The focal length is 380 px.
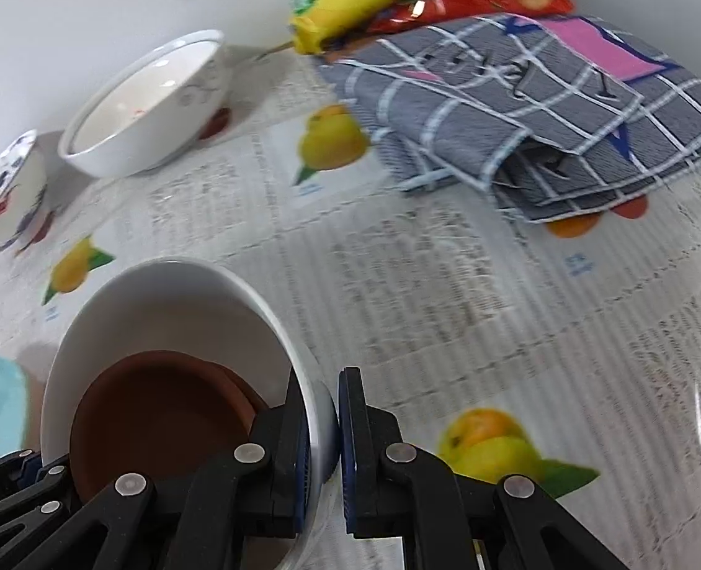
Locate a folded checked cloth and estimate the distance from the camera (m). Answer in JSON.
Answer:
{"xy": [534, 107], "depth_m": 0.197}

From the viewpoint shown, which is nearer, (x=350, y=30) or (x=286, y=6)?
(x=350, y=30)

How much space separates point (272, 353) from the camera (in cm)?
12.9

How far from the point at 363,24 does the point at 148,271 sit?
0.316m

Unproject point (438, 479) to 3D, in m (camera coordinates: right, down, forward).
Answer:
(0.018, 0.039, 0.069)

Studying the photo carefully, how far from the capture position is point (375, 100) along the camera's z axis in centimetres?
20.0

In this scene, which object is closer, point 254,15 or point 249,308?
point 249,308

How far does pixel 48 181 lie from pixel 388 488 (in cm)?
56.8

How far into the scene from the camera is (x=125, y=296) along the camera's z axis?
4.90 inches

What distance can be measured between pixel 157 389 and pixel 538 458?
15.1 centimetres

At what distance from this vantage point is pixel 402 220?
8.40 inches

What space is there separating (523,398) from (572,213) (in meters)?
0.097

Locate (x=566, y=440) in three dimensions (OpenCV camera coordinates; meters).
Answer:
(0.095, 0.067, 0.138)

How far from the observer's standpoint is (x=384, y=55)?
0.236m

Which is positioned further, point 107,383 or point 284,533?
point 107,383

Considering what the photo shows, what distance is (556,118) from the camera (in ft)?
0.623

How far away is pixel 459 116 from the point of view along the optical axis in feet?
0.517

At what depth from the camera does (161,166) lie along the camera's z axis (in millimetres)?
309
